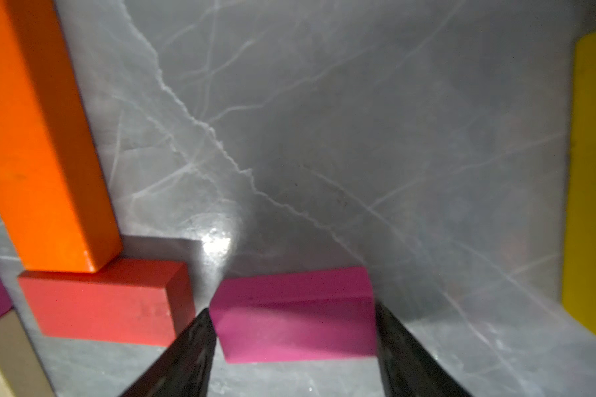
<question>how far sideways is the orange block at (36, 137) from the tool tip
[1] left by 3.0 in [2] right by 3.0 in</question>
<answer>[1]</answer>
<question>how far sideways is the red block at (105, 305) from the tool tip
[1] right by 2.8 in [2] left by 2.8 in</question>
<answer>[2]</answer>
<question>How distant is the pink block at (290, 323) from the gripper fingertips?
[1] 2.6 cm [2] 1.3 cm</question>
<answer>[2]</answer>
